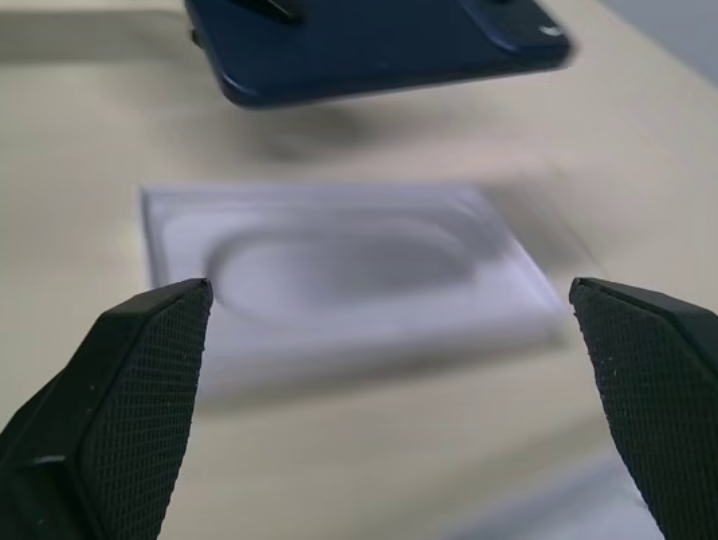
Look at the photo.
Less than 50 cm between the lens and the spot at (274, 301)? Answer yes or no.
yes
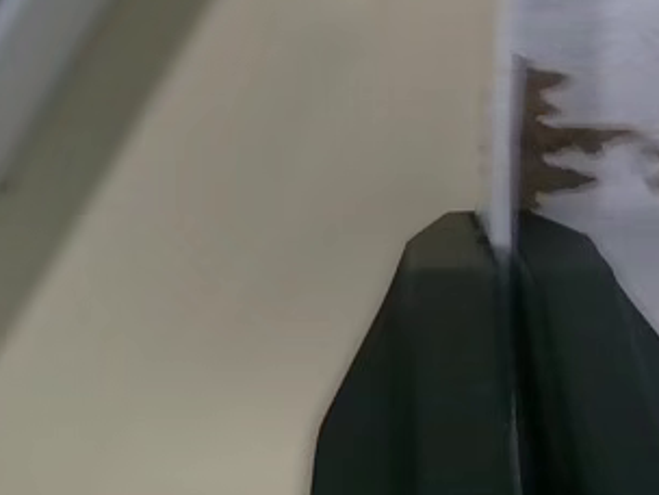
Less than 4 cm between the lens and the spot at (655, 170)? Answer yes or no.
no
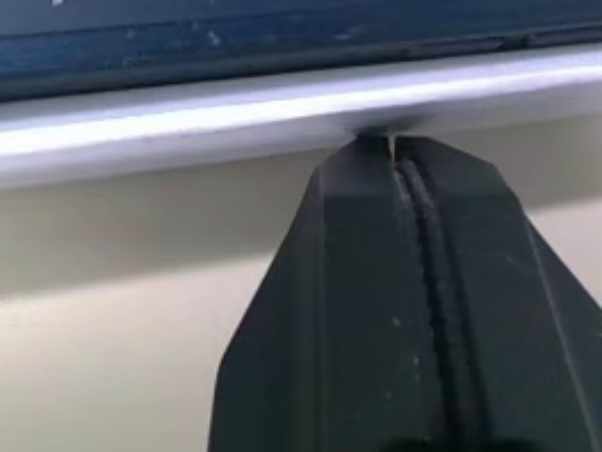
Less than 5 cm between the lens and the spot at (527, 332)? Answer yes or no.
no
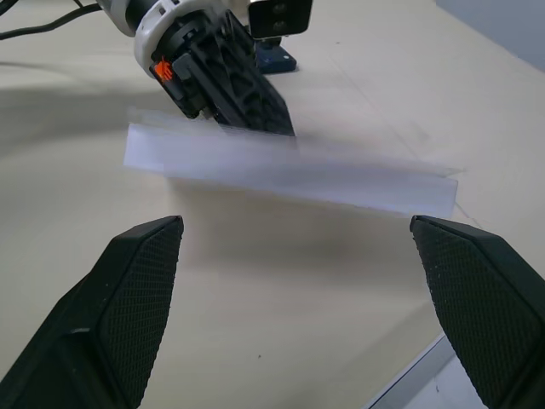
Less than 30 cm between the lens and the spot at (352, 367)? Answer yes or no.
yes
